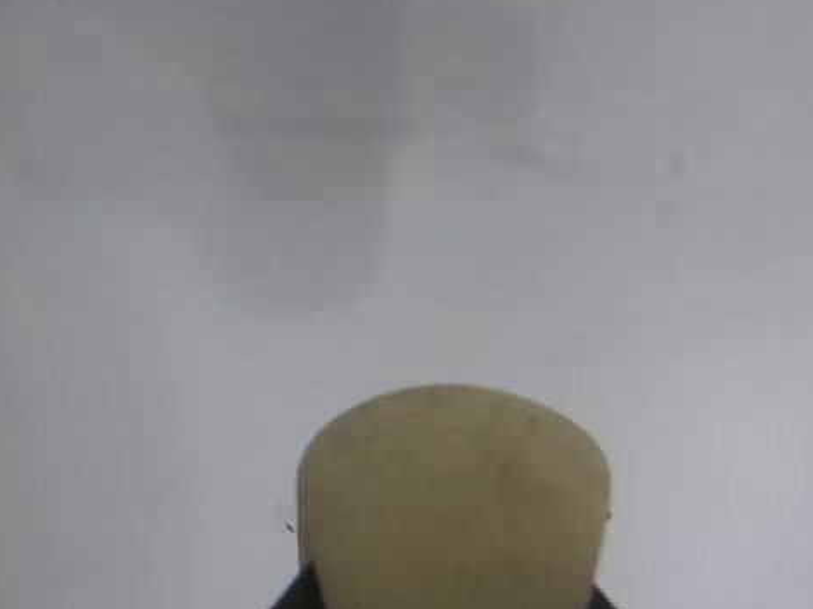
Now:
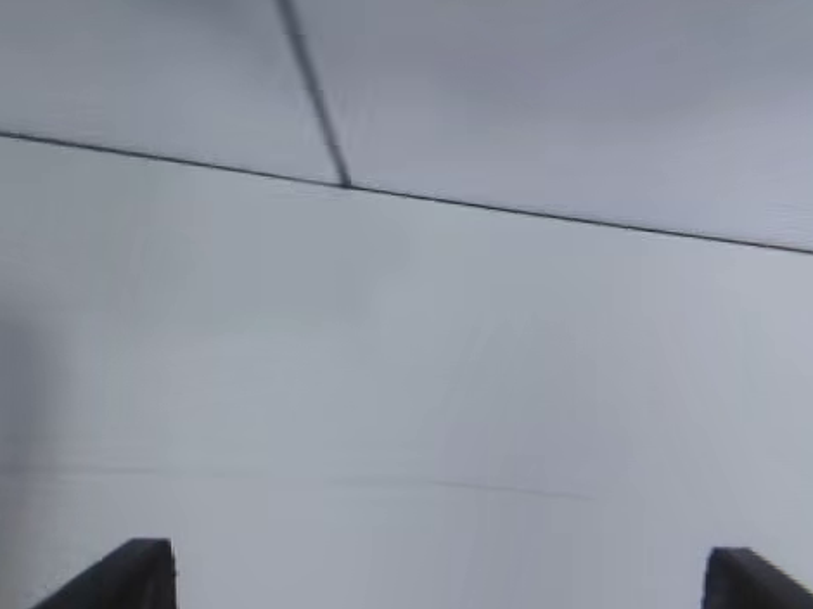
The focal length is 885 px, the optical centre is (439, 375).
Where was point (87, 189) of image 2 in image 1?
out of view
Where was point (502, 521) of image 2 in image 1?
out of view
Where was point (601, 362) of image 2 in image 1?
out of view
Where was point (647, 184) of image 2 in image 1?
out of view
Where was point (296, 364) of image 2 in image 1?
out of view
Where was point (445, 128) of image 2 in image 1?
out of view
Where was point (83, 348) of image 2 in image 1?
out of view
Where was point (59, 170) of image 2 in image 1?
out of view
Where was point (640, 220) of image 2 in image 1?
out of view
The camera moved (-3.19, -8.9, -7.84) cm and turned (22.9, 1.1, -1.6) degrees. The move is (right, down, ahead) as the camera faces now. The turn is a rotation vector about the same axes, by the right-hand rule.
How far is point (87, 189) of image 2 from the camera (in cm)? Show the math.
In image 1: out of view, so can't triangulate
Depth ~ 33.2 cm
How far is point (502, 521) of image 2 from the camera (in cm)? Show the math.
In image 1: out of view, so can't triangulate
Depth ~ 31.1 cm
